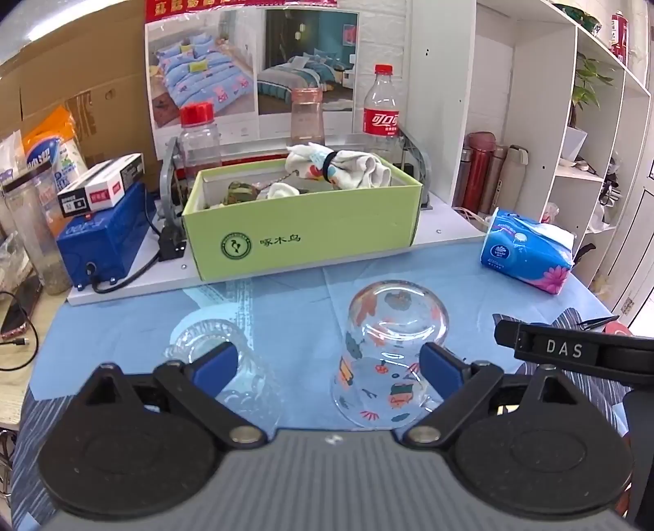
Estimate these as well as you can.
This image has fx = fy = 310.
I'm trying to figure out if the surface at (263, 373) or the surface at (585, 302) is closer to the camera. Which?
the surface at (263, 373)

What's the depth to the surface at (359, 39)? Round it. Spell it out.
eighteen inches

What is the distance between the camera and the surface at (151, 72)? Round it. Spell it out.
fourteen inches

